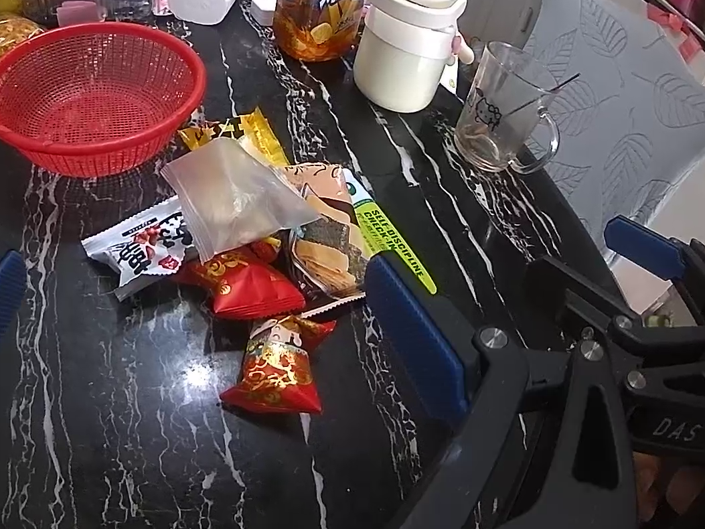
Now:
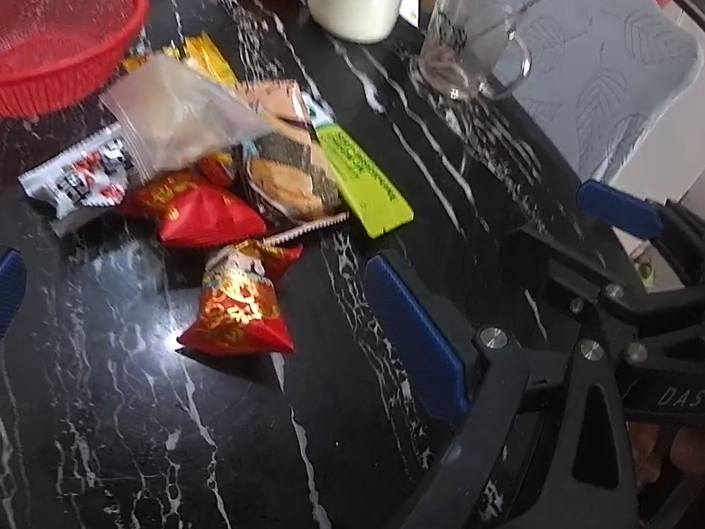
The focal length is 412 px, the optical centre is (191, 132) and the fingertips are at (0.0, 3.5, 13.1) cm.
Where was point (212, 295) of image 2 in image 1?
[255, 362]
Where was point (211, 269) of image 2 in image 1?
[255, 338]
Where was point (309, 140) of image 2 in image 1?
[349, 221]
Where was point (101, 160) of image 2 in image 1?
[161, 233]
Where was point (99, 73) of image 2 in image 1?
[157, 144]
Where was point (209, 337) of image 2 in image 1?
[249, 397]
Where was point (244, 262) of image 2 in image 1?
[285, 335]
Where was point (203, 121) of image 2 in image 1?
[259, 209]
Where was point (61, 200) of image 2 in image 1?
[124, 269]
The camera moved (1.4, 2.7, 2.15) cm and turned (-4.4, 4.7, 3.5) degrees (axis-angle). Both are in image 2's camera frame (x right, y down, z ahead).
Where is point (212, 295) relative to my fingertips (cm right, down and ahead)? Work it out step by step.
Same point in image 1: (255, 362)
Lens distortion: too large to triangulate
Estimated depth ≈ 16.4 cm
Right of the camera ≈ 0.9 cm
Down from the camera ≈ 6.9 cm
Offset = (right, down, depth) - fingertips = (0.9, 6.9, 16.4) - (0.0, 3.5, 13.1) = (0.9, 3.4, 3.3) cm
Would the fingertips close on that exact spot? no
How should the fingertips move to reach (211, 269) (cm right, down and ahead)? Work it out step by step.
Same point in image 1: (255, 338)
Lens distortion: too large to triangulate
Estimated depth ≈ 17.9 cm
Right of the camera ≈ 0.9 cm
Down from the camera ≈ 6.2 cm
Offset = (right, down, depth) - fingertips = (0.9, 6.2, 17.9) - (0.0, 3.5, 13.1) = (0.9, 2.7, 4.8) cm
Would the fingertips close on that exact spot? no
